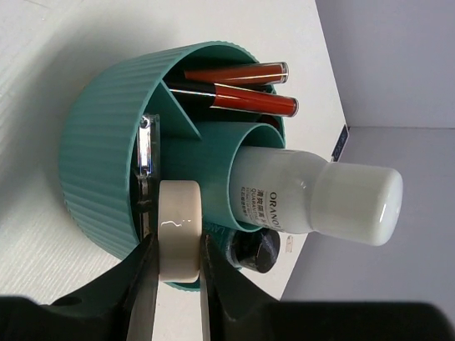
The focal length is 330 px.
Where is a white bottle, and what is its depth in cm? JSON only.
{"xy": [286, 191], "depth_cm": 15.6}
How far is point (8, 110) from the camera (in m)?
0.190
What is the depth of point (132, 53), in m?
0.244
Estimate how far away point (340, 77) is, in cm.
58.4
